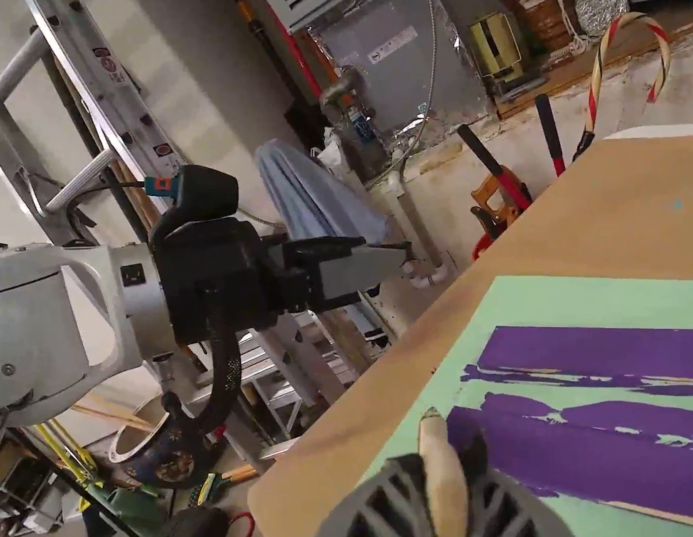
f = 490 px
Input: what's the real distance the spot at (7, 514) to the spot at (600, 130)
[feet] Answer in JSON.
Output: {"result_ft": 10.4}
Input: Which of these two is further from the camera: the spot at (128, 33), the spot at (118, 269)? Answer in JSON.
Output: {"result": "spot at (128, 33)"}
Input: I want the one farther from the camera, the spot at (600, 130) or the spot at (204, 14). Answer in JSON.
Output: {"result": "spot at (204, 14)"}
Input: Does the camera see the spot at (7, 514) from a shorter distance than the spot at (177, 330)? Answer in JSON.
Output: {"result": false}
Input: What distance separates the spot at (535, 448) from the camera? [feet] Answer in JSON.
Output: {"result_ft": 0.8}
